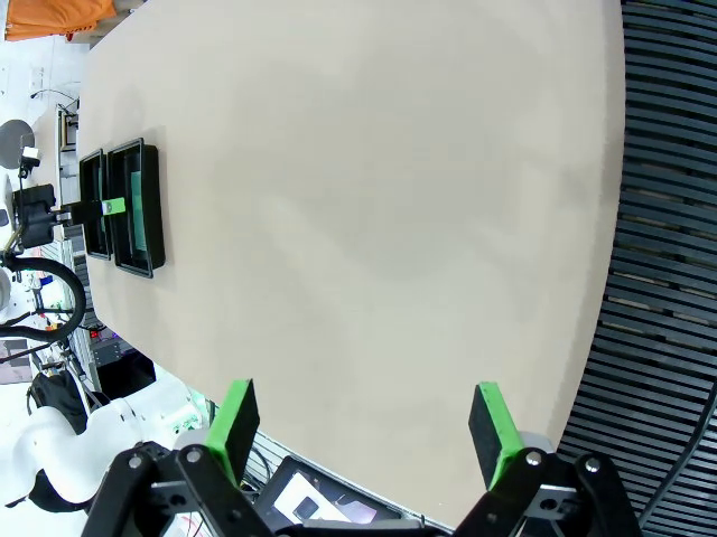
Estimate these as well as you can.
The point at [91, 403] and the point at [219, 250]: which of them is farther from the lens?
the point at [91, 403]
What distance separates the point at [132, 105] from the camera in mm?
around 502 millimeters
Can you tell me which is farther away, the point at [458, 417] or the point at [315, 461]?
the point at [315, 461]
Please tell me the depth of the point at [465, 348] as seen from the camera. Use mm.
around 285 millimeters
